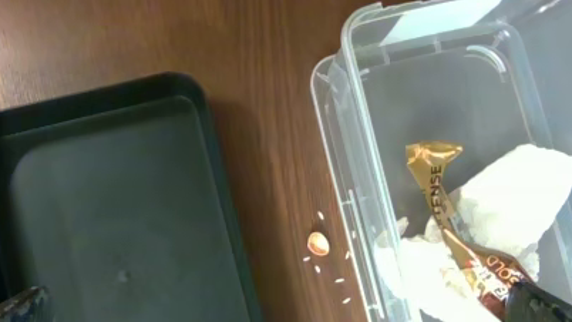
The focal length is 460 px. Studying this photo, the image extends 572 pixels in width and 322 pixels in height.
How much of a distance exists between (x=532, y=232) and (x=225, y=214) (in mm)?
241

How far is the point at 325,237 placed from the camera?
1.232ft

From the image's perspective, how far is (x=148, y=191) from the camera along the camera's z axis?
35.8cm

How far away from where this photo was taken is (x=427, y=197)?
367 millimetres

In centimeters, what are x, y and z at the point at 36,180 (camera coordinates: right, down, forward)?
(-18.9, 1.4, 34.8)

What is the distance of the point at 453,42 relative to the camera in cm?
39.3

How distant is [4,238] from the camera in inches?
13.52

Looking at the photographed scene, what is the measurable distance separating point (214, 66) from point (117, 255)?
0.544 feet

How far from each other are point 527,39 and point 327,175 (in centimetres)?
20.4

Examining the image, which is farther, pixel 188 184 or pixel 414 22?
pixel 188 184

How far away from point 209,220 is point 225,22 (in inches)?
6.35

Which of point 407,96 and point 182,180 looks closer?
point 182,180

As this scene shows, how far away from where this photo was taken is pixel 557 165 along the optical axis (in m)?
0.358

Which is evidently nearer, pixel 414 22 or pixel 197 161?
pixel 414 22

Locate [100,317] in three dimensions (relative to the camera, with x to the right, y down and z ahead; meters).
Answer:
(-0.139, 0.117, 0.348)

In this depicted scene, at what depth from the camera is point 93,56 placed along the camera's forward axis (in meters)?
0.362

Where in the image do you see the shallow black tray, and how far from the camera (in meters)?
[113,245], 0.353 meters

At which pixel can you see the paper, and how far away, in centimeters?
(527, 195), 36.5 centimeters

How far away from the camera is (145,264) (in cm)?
35.5

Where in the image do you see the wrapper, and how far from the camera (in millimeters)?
[443, 195], 370 millimeters
